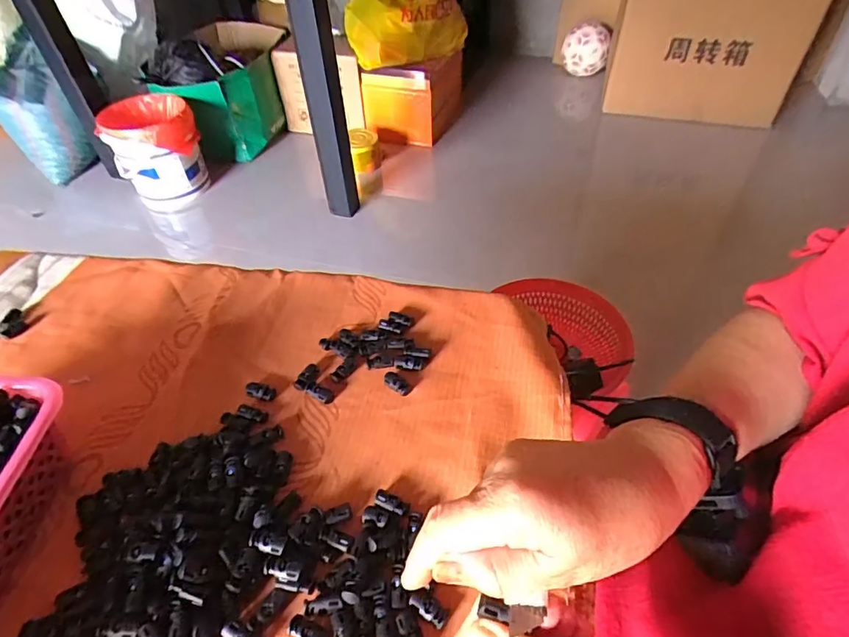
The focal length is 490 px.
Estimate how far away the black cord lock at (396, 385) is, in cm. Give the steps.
Endpoints: (385, 374), (409, 392)
Real span ≈ 2.9 cm
Span in the image = √((409 - 385)² + (392 - 374)²) = 30 px
Depth = focal length × real span / span in the image = 490 × 2.9 / 30 = 47.4 cm
